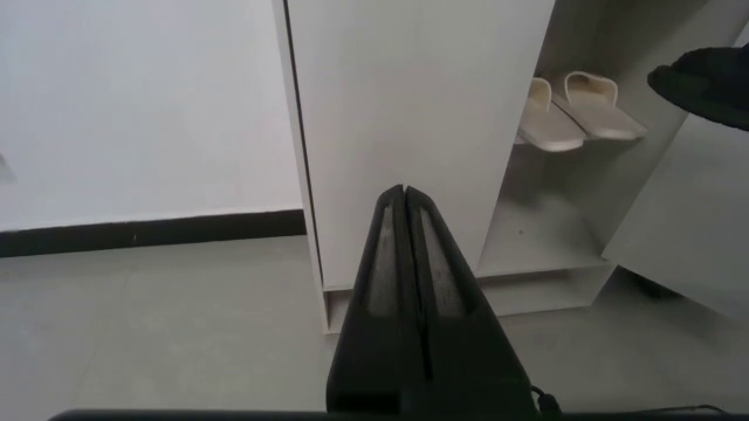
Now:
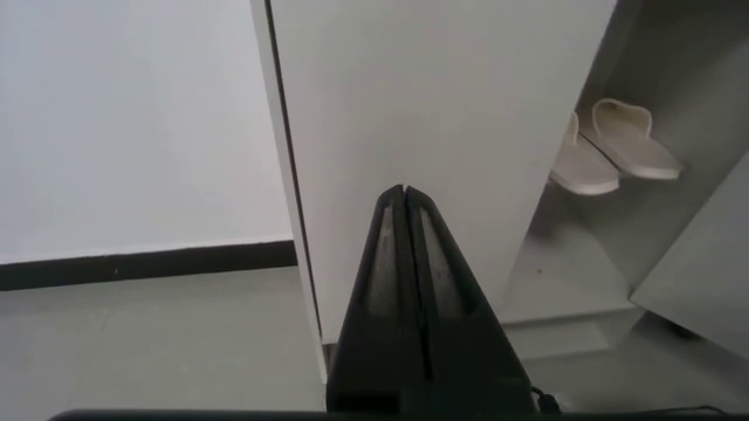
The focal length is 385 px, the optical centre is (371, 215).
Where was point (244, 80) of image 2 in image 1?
[254, 55]
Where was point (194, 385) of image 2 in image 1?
[208, 335]
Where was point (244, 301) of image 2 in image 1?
[251, 264]
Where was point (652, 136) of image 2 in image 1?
[617, 105]
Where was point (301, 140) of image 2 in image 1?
[308, 89]
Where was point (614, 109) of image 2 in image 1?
[586, 82]
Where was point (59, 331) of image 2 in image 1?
[83, 290]
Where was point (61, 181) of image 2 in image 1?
[87, 150]
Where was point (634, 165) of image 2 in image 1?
[599, 128]
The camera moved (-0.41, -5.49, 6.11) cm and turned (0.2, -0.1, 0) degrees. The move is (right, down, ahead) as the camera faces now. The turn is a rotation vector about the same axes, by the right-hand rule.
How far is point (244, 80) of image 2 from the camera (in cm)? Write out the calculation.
In image 1: (254, 55)
Lens distortion: small
With the camera's turn undone = (254, 55) rotated by (-0.2, 0.1, 0) degrees = (255, 57)
Shift in y = 57 - 80 = -23 px
Pixels from centre = 57 - 215 = -158 px
Depth = (focal length × move down - pixels from centre × move ahead) / shift = (385 × (-5.49) - (-158) × 6.11) / (-23) = (-2113.65 - (-965.38)) / (-23) = -1148.27 / (-23) = 49.9 cm
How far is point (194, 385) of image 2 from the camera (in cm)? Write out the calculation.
In image 1: (208, 335)
Lens distortion: small
With the camera's turn undone = (208, 335) rotated by (-0.2, 0.1, 0) degrees = (209, 336)
Shift in y = 336 - 385 = -49 px
Pixels from centre = 336 - 215 = 121 px
Depth = (focal length × move down - pixels from centre × move ahead) / shift = (385 × (-5.49) - 121 × 6.11) / (-49) = (-2113.65 - 739.31) / (-49) = -2852.96 / (-49) = 58.2 cm
